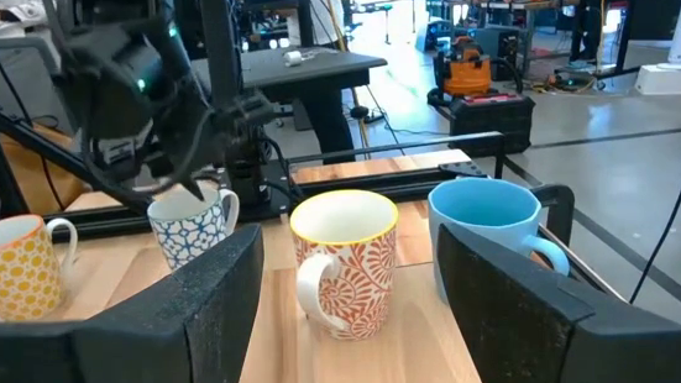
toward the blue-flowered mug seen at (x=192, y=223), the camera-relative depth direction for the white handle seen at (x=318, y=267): farther
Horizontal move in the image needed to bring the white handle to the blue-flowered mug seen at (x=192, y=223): left.
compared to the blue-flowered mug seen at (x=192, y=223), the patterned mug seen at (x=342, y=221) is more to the right in this shot.
